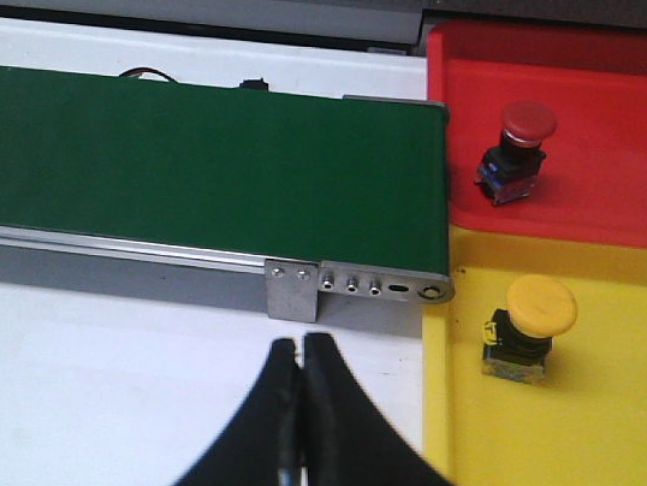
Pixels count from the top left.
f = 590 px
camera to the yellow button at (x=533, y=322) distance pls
0.329 meters.
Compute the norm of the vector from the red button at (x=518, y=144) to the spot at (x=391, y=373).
0.183 meters.
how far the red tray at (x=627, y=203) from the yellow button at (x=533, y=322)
0.204 meters.
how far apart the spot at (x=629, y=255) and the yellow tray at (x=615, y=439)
0.124 meters.
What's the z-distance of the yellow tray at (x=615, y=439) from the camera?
0.366 meters.
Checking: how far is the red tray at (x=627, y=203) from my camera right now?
0.474 meters.
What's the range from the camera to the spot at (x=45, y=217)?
0.362 meters.
